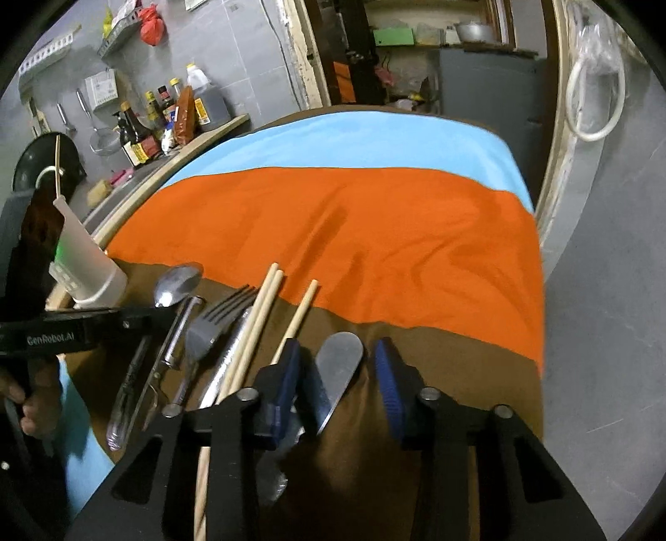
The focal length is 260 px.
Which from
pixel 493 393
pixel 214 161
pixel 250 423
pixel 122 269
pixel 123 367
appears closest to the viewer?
pixel 250 423

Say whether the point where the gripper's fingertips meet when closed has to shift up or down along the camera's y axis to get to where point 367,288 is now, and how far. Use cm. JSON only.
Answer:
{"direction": "up", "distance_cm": 3.2}

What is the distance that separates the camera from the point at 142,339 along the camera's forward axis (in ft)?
0.47

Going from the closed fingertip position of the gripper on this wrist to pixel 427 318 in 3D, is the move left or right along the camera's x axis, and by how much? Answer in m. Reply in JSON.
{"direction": "right", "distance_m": 0.048}

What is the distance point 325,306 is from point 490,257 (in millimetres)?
112

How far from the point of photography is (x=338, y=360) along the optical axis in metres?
0.12

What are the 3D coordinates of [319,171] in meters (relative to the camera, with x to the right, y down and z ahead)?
(-0.016, -0.109, 0.238)

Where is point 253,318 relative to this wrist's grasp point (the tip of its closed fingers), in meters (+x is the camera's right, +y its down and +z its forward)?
(-0.046, -0.015, 0.005)

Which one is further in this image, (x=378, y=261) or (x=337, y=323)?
(x=378, y=261)

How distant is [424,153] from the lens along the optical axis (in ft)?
0.75

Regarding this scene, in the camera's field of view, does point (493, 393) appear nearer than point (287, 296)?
Yes

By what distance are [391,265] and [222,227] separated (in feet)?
0.52

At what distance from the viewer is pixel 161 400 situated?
11.5 centimetres

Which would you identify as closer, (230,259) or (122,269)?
(230,259)

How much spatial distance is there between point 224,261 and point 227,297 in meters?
0.04

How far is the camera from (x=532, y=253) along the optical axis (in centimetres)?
15.9

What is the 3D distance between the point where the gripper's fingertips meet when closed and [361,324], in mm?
19

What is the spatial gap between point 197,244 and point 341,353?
0.17 m

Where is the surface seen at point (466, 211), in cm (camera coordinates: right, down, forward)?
(9.9, -5.2, 17.0)

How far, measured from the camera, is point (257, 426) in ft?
0.22

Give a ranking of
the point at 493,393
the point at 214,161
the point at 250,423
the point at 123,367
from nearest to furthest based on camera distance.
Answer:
1. the point at 250,423
2. the point at 493,393
3. the point at 123,367
4. the point at 214,161

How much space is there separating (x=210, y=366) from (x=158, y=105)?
3.386ft

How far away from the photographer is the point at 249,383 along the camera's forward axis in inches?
4.68

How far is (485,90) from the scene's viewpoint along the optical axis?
62.0 cm

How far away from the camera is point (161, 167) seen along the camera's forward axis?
51.4 cm

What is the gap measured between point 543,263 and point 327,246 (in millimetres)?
944

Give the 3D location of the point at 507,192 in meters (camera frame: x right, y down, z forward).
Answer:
(0.158, -0.082, 0.186)
